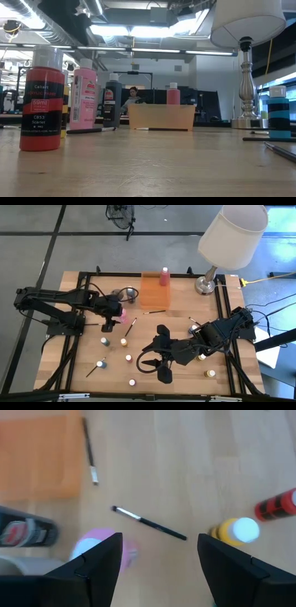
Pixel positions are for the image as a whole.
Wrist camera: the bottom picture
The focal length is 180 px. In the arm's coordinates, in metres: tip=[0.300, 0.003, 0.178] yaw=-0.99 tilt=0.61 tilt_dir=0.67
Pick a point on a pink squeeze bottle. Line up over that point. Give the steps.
Pink squeeze bottle: pixel (86, 543)
Spot straight below the gripper: (157, 551)
Gap right in the image ≈ -0.055 m
Gap up in the image ≈ 0.002 m
Image right, in the arm's axes = (cos(yaw), sin(yaw)) = (cos(-0.99), sin(-0.99)) = (0.549, -0.836)
Image up, in the arm's axes = (-sin(yaw), cos(yaw)) = (0.836, 0.549)
Move = gap right × image right + gap up × image up = -0.055 × (0.549, -0.836) + 0.002 × (0.836, 0.549) = (-0.029, 0.047) m
New position = tip + move = (0.300, 0.003) + (-0.029, 0.047) = (0.271, 0.050) m
Distance to move = √((-0.029)² + 0.047²) = 0.055 m
Lined up before the move (within 0.02 m)? 0.055 ≥ 0.02, so no
